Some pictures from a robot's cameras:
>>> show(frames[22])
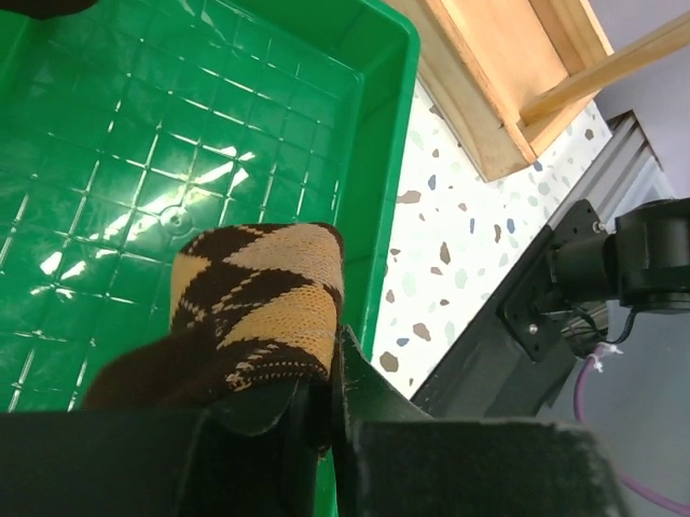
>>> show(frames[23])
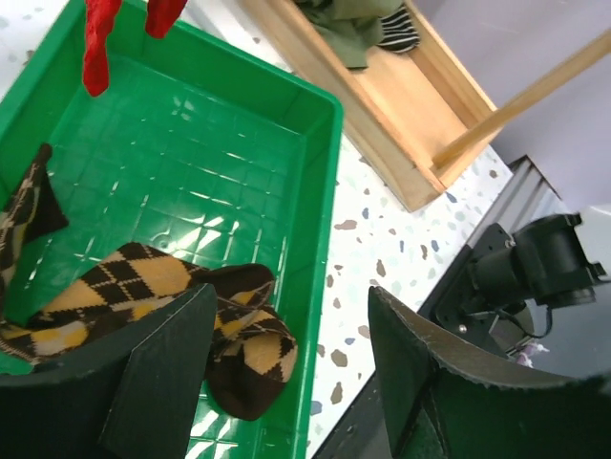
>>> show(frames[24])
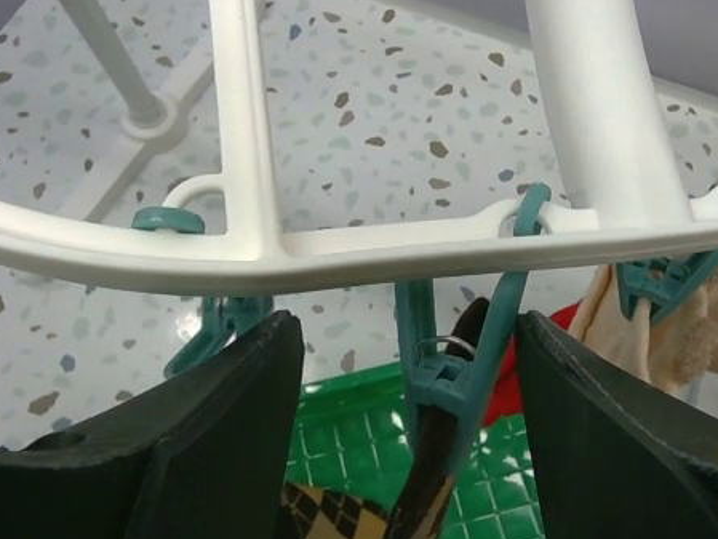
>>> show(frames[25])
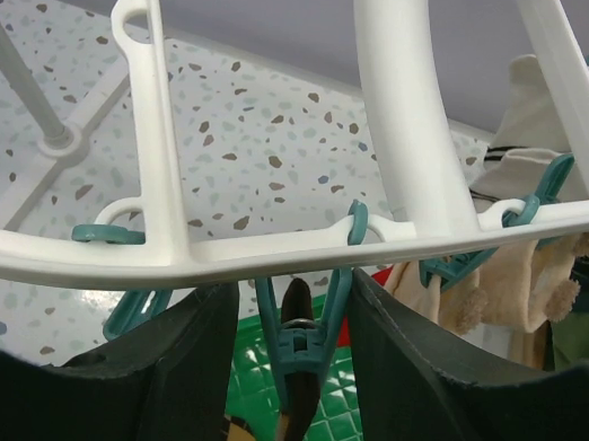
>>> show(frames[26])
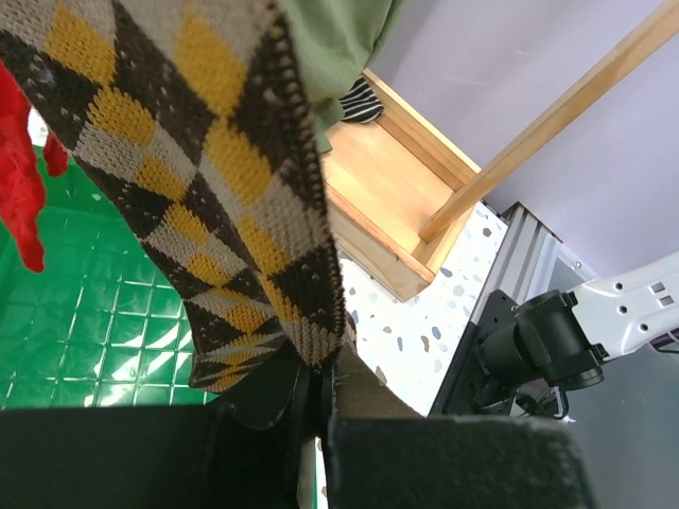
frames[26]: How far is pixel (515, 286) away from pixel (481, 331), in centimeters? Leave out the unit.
11.2
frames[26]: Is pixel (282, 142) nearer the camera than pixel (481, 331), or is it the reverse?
pixel (282, 142)
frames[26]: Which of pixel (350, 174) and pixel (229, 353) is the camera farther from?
pixel (350, 174)
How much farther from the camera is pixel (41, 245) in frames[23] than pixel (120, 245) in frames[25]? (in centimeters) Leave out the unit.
16.3
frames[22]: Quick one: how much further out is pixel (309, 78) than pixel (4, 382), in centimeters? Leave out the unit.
11.4
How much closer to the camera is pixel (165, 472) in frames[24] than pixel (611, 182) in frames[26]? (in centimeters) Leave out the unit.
50.8
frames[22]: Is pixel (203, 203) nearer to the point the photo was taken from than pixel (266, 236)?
No
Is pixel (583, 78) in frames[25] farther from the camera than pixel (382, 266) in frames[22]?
No
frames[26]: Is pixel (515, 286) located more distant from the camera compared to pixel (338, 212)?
Yes
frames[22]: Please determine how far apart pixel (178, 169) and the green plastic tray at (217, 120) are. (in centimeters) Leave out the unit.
4.6
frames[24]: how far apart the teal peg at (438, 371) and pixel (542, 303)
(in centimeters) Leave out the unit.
42.9
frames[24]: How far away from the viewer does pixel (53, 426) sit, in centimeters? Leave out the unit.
54.4
